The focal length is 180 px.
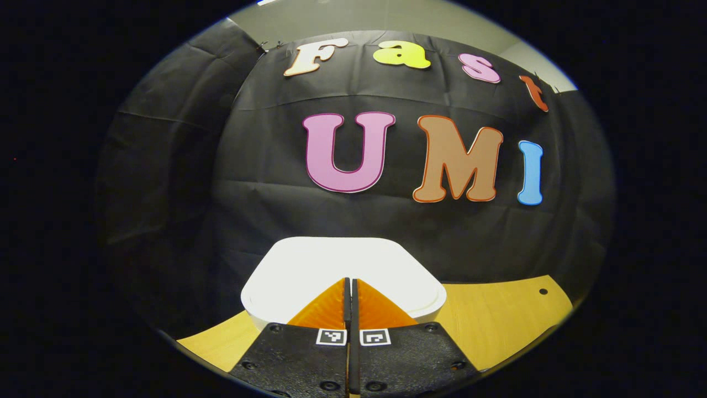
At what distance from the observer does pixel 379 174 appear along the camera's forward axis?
52.7 centimetres

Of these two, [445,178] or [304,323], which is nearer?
[304,323]

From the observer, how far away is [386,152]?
51.1 cm

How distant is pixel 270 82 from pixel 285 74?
0.08 metres

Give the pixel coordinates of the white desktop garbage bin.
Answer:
[342, 265]

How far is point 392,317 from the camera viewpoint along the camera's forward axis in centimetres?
8.5

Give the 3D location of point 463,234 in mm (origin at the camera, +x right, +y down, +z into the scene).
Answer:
(377, 132, 507)

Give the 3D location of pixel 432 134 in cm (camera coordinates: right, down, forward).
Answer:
(22.8, -22.0, 43.6)

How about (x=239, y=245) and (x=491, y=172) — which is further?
(x=239, y=245)

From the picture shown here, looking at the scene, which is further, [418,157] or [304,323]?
[418,157]

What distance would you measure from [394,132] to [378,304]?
517 millimetres

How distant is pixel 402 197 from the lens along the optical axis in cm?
52.6

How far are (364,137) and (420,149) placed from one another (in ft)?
0.59

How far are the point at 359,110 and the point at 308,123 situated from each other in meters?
0.19

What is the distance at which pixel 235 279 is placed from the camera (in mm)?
654

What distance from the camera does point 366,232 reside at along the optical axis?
577mm

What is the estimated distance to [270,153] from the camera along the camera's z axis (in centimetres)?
58.6

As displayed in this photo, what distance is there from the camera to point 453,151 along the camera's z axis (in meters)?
0.45
